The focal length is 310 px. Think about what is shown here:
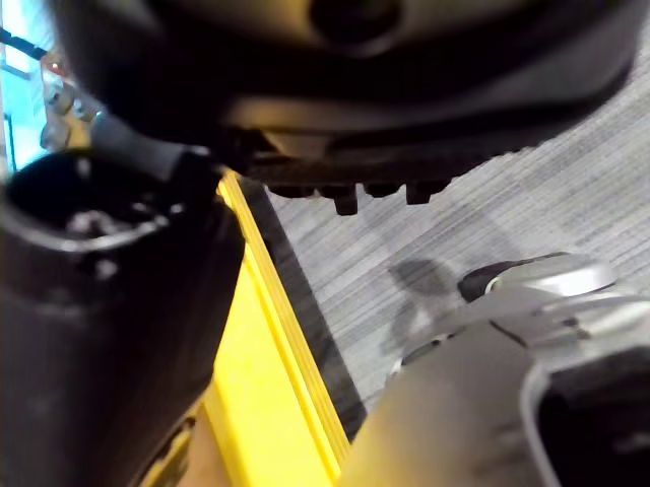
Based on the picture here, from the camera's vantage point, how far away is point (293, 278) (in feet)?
2.623

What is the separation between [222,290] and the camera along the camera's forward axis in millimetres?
62

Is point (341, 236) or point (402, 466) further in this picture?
point (341, 236)

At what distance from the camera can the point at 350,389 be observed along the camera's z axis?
2.321 feet

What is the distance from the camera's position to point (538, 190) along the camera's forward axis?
23.31 inches

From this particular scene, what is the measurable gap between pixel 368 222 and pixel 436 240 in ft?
0.528

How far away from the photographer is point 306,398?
0.512 m

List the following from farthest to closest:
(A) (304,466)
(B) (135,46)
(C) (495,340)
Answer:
(A) (304,466) → (C) (495,340) → (B) (135,46)

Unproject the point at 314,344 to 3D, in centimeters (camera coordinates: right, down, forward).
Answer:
(-4.0, 23.4, 75.6)

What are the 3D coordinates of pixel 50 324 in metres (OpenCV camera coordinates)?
(-0.036, 0.010, 0.040)

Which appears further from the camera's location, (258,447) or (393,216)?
(393,216)

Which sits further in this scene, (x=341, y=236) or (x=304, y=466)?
(x=341, y=236)

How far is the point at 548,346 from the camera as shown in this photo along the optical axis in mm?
101

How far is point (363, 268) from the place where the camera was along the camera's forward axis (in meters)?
0.727

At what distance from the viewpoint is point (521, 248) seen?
1.953ft

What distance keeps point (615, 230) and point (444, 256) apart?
288 millimetres

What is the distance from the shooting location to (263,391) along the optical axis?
0.549 m

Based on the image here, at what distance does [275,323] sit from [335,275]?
0.770 ft

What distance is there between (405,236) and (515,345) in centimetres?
59.7

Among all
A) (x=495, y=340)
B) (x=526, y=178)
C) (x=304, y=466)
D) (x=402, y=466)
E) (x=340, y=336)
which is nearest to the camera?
(x=402, y=466)

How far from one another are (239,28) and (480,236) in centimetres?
67.0

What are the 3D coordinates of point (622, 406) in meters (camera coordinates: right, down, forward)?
(0.074, 0.040, 0.077)

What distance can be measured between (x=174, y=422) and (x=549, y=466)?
0.280ft
